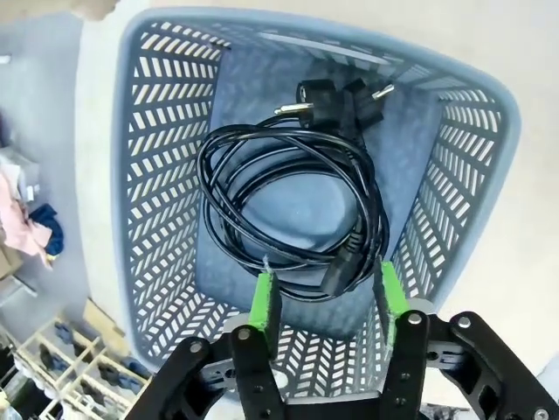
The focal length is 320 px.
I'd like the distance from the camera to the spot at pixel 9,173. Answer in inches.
It's roughly 59.0 in from the lens.
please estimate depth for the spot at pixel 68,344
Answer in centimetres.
Depth: 229.8 cm.
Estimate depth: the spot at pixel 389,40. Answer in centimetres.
Roughly 12.0 cm from the viewpoint.
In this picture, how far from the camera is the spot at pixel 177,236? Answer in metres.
It's roughly 0.300 m from the lens.
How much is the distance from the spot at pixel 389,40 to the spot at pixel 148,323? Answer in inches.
roughly 12.2 in
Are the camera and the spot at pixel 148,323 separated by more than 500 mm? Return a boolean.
false
